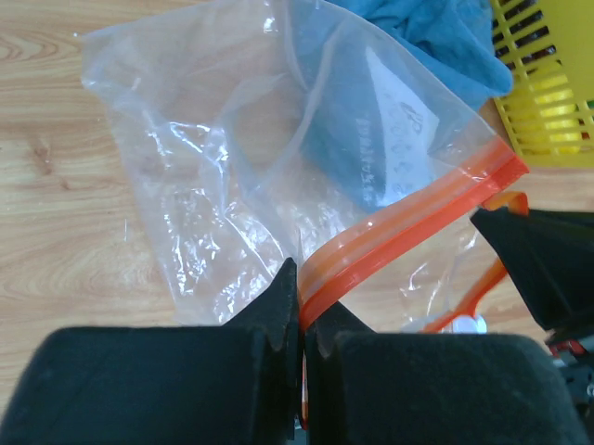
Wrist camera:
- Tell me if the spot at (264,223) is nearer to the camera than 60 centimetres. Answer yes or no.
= yes
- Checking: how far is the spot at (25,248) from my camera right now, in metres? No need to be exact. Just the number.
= 0.33
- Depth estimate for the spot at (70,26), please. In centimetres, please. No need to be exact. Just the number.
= 33
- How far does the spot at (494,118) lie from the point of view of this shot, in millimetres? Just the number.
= 442
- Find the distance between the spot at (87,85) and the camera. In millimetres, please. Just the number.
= 335
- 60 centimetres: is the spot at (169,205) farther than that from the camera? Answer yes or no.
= no
